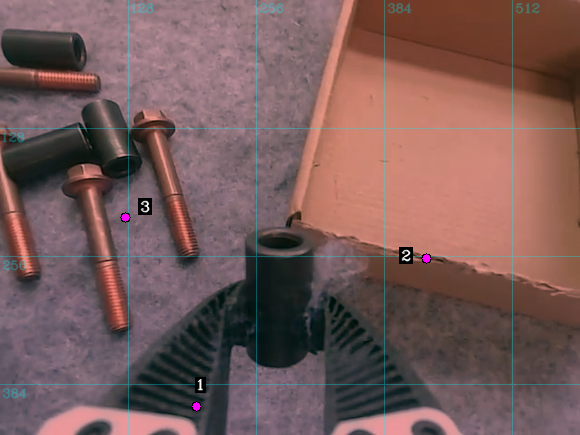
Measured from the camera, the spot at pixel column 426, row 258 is 14.5cm away.
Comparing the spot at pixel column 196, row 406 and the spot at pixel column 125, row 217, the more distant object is the spot at pixel column 125, row 217.
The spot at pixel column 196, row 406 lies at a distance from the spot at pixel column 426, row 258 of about 9.4cm.
